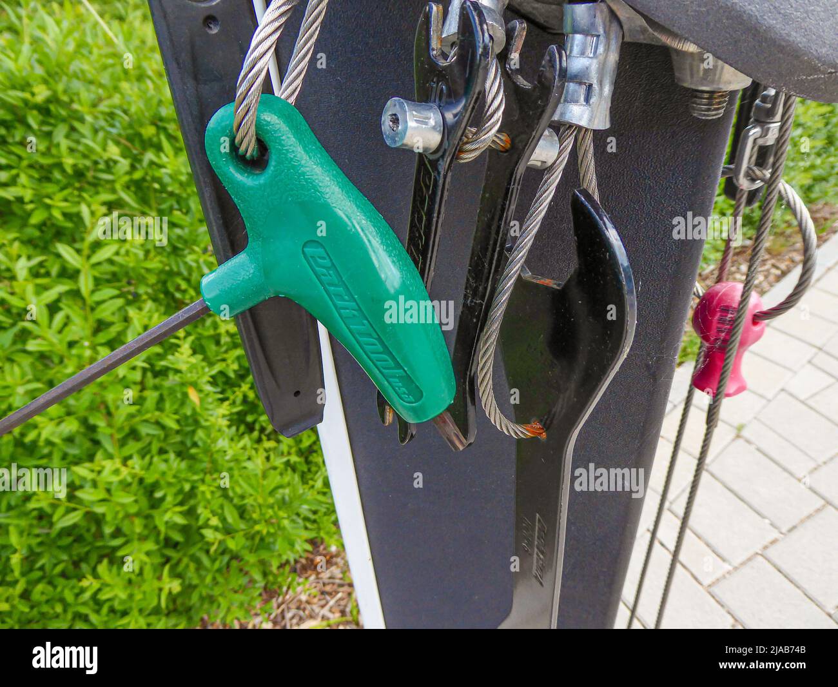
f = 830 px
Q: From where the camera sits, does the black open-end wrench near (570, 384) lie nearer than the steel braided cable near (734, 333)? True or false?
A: true
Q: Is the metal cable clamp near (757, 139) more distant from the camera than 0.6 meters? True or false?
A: false
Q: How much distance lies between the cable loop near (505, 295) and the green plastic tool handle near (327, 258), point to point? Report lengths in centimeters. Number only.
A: 5.3
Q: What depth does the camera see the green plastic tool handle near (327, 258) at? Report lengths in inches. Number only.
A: 9.3
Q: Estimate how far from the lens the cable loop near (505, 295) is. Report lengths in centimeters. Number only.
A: 24.6
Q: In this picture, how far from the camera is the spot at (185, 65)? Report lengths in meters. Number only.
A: 0.258
